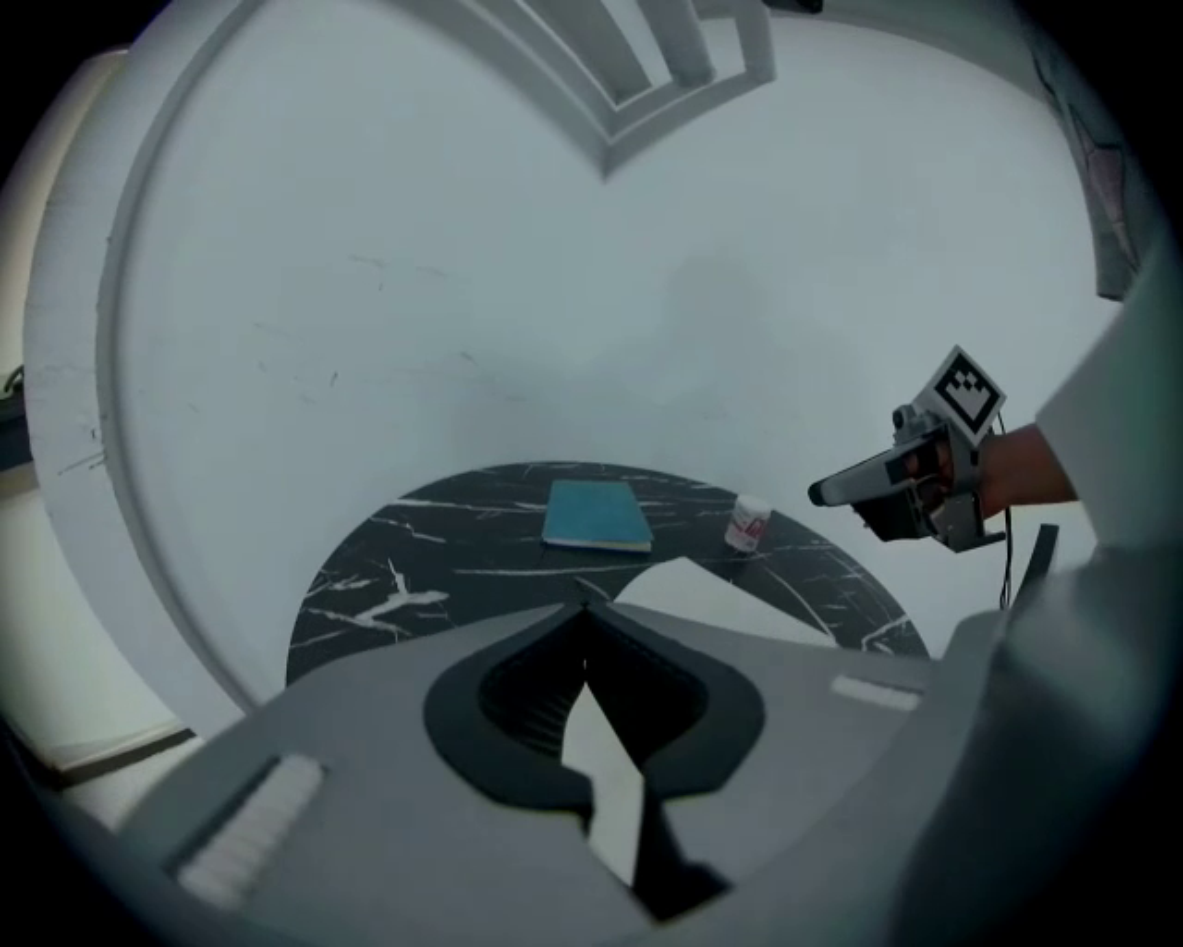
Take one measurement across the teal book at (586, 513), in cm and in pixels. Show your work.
Real size: about 15.8 cm
Edges: (545, 511), (645, 518)
Apparent size = sqrt((645 - 545)^2 + (518 - 511)^2) = 100 px
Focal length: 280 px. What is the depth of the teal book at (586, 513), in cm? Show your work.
Distance from the camera = focal length * real size / apparent size = 280 * 15.8 / 100 = 44.2 cm
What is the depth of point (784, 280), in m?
0.493
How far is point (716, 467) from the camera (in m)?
0.671
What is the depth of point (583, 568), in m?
0.323
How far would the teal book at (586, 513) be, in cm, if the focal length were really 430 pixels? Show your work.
Distance from the camera = focal length * real size / apparent size = 430 * 15.8 / 100 = 67.9 cm
